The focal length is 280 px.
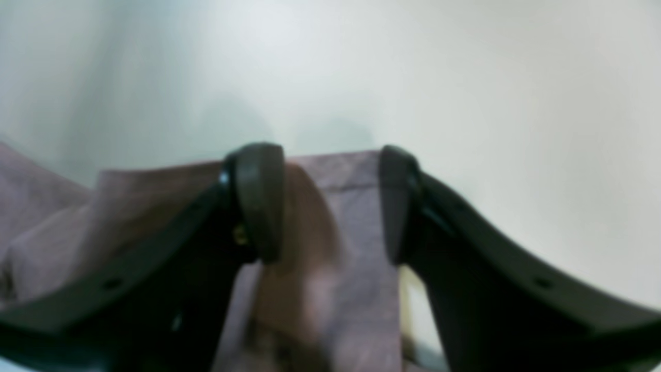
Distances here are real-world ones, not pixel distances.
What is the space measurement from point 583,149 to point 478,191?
0.135ft

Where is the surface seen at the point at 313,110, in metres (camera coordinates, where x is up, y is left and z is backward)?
(0.032, 0.008, -0.117)

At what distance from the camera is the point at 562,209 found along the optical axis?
0.359ft

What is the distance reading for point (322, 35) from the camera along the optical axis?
0.114 meters

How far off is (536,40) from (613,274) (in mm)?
95

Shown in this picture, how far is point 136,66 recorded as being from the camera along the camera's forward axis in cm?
12.5

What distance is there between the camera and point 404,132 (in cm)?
11.4

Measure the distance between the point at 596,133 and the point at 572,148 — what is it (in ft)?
0.033

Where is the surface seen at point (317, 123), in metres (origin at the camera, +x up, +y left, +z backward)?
(0.026, 0.006, -0.118)

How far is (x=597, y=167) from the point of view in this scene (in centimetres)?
10.7

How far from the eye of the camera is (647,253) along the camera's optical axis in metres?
0.107

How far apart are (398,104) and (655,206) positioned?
10.4cm

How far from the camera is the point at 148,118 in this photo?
126 mm

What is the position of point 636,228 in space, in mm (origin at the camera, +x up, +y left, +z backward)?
(-16, -117, -106)

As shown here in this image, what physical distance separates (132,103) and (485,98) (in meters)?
0.150

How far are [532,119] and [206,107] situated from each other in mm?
132

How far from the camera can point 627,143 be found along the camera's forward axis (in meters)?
0.105

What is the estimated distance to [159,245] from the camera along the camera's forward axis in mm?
66
